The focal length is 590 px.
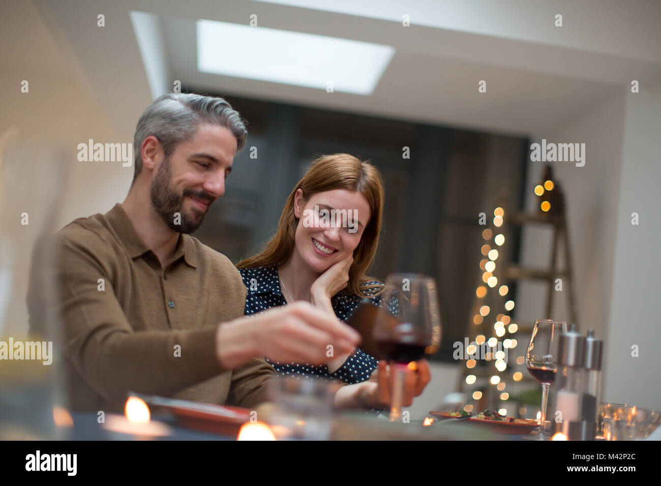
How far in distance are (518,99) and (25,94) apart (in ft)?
10.5

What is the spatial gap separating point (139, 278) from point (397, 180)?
402 centimetres

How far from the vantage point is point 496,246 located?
4.31 m

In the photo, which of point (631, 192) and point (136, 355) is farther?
point (631, 192)

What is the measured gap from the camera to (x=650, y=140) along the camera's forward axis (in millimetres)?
3518

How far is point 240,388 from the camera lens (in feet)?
4.60

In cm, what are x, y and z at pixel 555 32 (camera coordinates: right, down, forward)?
(115, -108, 304)

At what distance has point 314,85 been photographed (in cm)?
438

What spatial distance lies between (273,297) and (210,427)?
1020 millimetres

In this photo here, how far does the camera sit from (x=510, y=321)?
414 cm

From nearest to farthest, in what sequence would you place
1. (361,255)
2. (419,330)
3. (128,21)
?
1. (419,330)
2. (361,255)
3. (128,21)

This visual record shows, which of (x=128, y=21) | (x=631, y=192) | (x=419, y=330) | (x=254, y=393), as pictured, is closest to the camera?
(x=419, y=330)

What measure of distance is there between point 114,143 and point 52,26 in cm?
121

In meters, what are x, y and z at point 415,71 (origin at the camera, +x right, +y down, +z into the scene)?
(0.57, -1.15, 3.99)

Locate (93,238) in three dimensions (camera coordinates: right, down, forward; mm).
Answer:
(-478, -9, 1197)

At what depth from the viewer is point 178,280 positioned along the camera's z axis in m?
1.35

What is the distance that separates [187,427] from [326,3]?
8.31 ft

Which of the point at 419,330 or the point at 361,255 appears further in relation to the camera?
the point at 361,255

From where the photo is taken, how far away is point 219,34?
403cm

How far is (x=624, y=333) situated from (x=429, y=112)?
86.6 inches

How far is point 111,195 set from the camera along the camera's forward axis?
8.81 feet

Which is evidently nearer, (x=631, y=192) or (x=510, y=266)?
(x=631, y=192)

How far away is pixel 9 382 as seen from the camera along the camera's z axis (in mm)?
620
